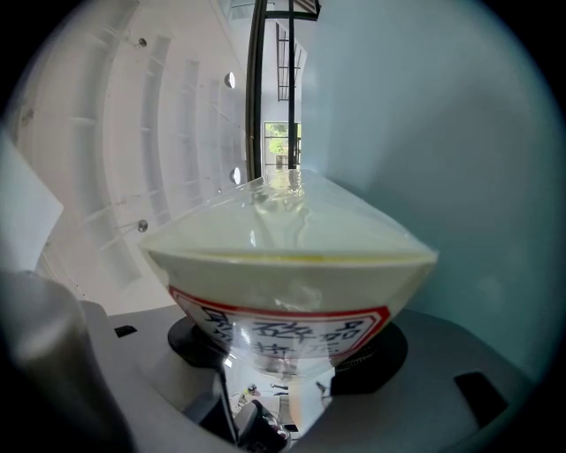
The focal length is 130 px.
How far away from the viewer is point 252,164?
649 mm

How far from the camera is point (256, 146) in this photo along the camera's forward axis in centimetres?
61.9

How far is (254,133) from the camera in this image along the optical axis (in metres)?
0.59

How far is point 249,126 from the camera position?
0.57 m
